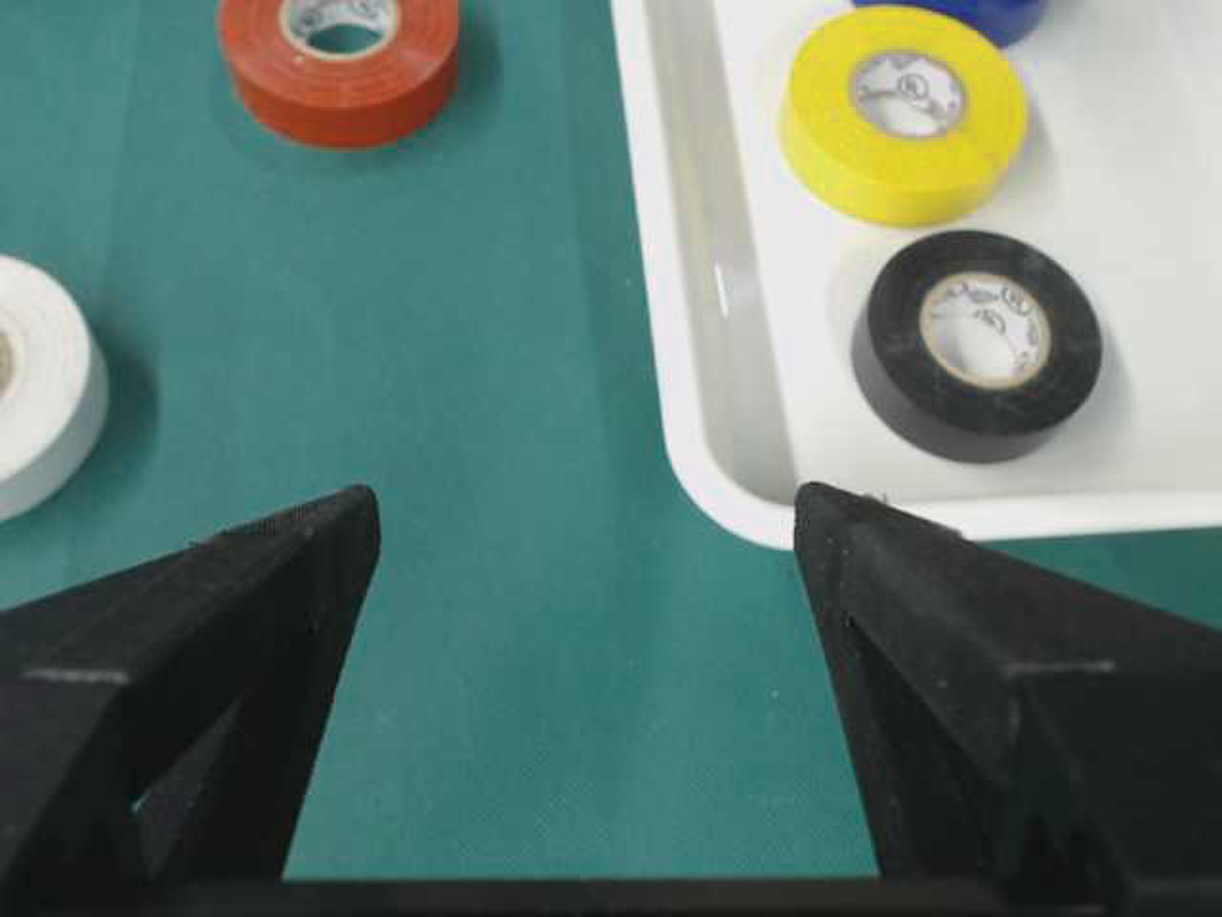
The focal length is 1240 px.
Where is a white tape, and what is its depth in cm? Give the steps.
Pixel: (39, 409)
Opposite edges: (55, 279), (55, 493)
Size in the image = 493 - 279 = 214 px
Real size ~ 5.9 cm
Depth = focal length * real size / size in the image = 1240 * 5.9 / 214 = 34.2 cm
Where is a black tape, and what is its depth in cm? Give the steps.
Pixel: (978, 344)
Opposite edges: (891, 262), (1055, 427)
Size in the image = sqrt((1055 - 891)**2 + (427 - 262)**2) = 233 px
Real size ~ 6.5 cm
Depth = focal length * real size / size in the image = 1240 * 6.5 / 233 = 34.6 cm
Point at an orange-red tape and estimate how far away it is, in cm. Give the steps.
Pixel: (340, 65)
Opposite edges: (233, 74), (457, 74)
Size in the image = 457 - 233 = 224 px
Real size ~ 6.7 cm
Depth = focal length * real size / size in the image = 1240 * 6.7 / 224 = 37.1 cm
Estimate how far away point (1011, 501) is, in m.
0.298
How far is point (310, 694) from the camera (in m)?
0.132
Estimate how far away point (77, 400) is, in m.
0.317
